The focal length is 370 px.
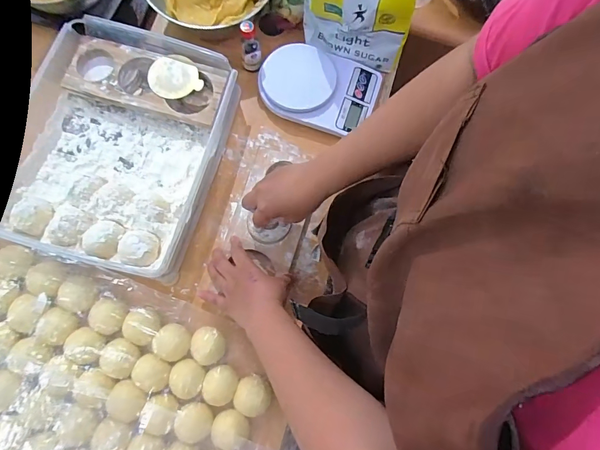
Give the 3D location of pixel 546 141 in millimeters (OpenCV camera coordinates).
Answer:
(114, -39, 170)

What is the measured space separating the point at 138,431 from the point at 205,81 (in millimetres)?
524

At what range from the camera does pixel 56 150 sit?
592mm

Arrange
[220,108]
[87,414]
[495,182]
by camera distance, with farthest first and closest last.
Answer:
[220,108] → [87,414] → [495,182]

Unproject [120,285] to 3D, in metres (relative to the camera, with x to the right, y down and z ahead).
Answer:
(-0.260, 0.088, 0.530)

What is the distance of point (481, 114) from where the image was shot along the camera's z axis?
0.671 feet

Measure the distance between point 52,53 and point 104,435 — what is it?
580 mm

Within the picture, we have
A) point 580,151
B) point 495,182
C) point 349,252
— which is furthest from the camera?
point 349,252

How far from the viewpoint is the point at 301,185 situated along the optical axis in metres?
0.457

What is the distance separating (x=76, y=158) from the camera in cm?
59.0

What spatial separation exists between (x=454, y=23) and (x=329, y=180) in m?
0.477

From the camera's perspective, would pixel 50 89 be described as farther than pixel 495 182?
Yes

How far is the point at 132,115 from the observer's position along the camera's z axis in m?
0.611

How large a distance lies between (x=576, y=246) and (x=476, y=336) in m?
0.060

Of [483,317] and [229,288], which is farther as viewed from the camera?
[229,288]

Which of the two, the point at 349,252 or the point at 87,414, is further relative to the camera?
the point at 87,414

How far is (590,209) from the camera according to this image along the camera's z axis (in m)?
0.155

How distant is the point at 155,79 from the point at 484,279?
0.577 m

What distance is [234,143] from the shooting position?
619 mm

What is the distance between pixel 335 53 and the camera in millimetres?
644

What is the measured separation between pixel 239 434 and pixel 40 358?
291mm

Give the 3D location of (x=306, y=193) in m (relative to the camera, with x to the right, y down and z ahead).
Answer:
(0.008, -0.040, 0.460)

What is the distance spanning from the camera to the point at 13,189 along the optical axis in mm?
558
